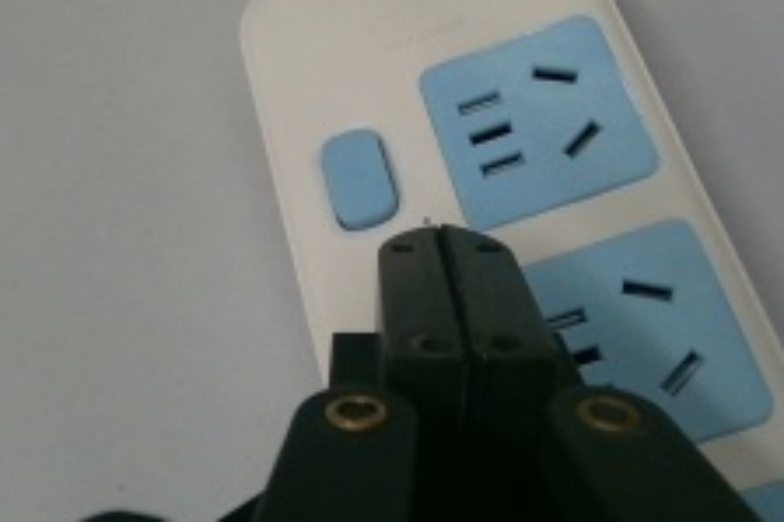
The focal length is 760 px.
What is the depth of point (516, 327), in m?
0.076
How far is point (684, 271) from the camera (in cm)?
12.0
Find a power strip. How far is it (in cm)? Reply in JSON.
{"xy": [460, 110], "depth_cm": 13.8}
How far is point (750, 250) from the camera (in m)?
0.147
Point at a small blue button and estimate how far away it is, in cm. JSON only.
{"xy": [351, 155], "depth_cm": 13.8}
